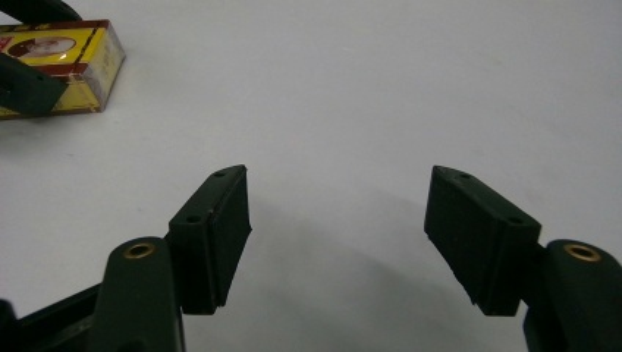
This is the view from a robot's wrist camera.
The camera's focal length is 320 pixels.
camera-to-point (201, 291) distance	74 millimetres.
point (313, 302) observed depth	134 millimetres.
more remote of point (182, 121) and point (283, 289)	Point (182, 121).
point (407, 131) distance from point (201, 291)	154 millimetres.
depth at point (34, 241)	147 millimetres.
